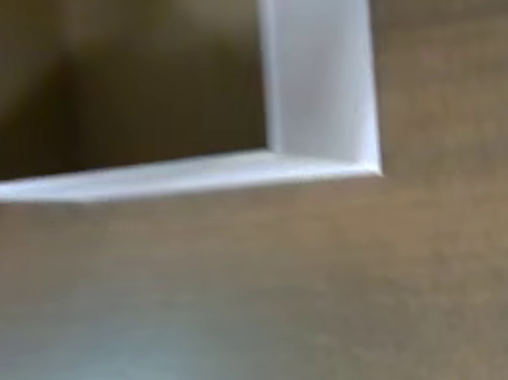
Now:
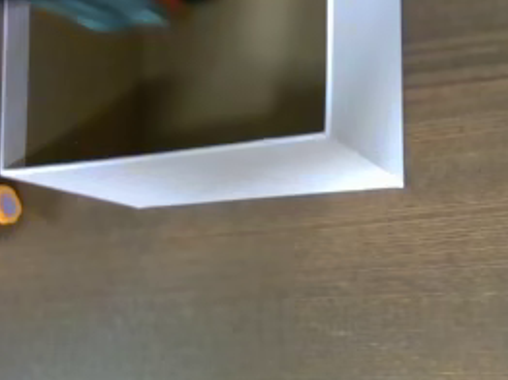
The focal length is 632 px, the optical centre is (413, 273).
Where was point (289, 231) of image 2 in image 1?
[255, 225]
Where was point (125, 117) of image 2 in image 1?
[51, 96]
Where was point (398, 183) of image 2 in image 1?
[375, 170]
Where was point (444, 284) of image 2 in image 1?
[434, 284]
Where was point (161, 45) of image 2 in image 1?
[83, 3]
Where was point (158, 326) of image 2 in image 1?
[122, 332]
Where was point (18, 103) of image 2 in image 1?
out of view
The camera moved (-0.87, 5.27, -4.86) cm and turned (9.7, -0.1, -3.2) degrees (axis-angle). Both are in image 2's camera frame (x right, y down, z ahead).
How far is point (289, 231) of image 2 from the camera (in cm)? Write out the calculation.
Same point in image 1: (255, 225)
Lens distortion: small
Corrected for the turn = (255, 225) rotated by (-9.7, 0.1, 3.2) degrees = (256, 323)
Shift in y = 323 - 231 = 92 px
Pixels from centre = 323 - 273 = 50 px
Depth = (focal length * move down - pixels from centre * move ahead) / shift = (632 * 5.27 - 50 * (-4.86)) / 92 = (3330.64 - (-243)) / 92 = 3573.64 / 92 = 38.8 cm
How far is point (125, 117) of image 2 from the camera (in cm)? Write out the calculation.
Same point in image 1: (51, 96)
Lens distortion: small
Corrected for the turn = (51, 96) rotated by (-9.7, 0.1, 3.2) degrees = (72, 188)
Shift in y = 188 - 117 = 71 px
Pixels from centre = 188 - 273 = -85 px
Depth = (focal length * move down - pixels from centre * move ahead) / shift = (632 * 5.27 - (-85) * (-4.86)) / 71 = (3330.64 - 413.1) / 71 = 2917.54 / 71 = 41.1 cm
